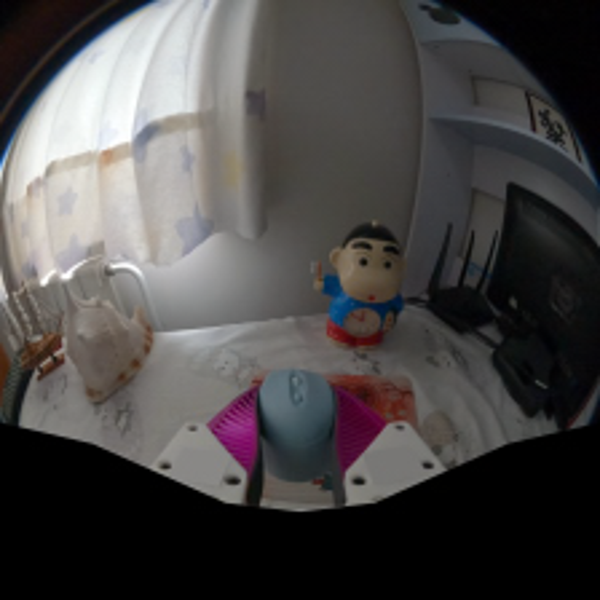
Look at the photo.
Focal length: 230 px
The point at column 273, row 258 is 1.1 in above the tabletop.
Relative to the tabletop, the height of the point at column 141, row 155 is 13.8 in.
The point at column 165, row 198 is 9.8 in above the tabletop.
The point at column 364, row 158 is 12.9 in above the tabletop.
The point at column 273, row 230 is 4.4 in above the tabletop.
